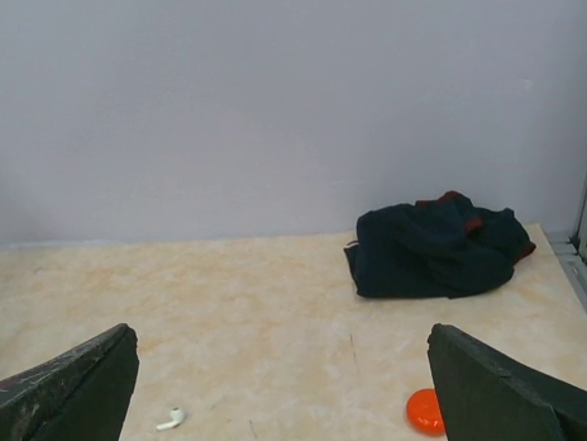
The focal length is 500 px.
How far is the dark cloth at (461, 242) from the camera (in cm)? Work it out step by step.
Physical span ≈ 23.0 cm
Edge pixels: (351, 270), (523, 228)
Apparent span = √((523 − 351)² + (270 − 228)²) = 177 px
Depth = focal length × physical span / apparent span = 500 × 23.0 / 177 = 65.0 cm
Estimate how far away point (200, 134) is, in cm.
72.9
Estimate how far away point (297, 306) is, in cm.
65.6
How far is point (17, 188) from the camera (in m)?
0.821
